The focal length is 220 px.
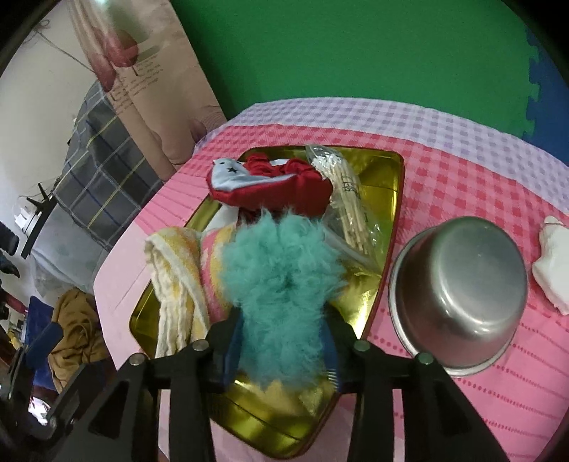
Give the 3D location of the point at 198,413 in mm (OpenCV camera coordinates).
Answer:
(-23, 47, 43)

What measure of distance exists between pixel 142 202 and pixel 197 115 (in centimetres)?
40.0

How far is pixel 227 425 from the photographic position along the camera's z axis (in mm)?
123

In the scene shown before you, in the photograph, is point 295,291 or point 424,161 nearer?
point 295,291

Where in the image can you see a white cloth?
[553, 270]

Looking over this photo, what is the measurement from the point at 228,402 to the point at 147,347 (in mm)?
78

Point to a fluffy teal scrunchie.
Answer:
[281,277]

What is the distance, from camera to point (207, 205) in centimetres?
21.2

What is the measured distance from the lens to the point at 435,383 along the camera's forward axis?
0.050 m

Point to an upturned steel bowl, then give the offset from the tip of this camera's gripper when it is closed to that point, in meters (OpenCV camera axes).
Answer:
(459, 281), offset (0.101, -0.014, -0.034)

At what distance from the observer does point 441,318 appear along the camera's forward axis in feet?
0.317

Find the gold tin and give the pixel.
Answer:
(397, 185)

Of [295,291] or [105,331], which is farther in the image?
[105,331]

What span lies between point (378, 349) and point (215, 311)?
9.1cm

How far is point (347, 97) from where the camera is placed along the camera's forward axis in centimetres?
36.0

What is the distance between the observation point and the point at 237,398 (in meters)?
0.135

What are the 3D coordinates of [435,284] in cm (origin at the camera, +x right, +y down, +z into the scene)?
(8.9, 2.5, 10.4)

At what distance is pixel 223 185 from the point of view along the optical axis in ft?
0.448

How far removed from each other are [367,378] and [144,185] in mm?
886

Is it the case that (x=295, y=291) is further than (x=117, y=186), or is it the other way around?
(x=117, y=186)

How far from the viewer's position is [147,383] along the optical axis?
53 millimetres
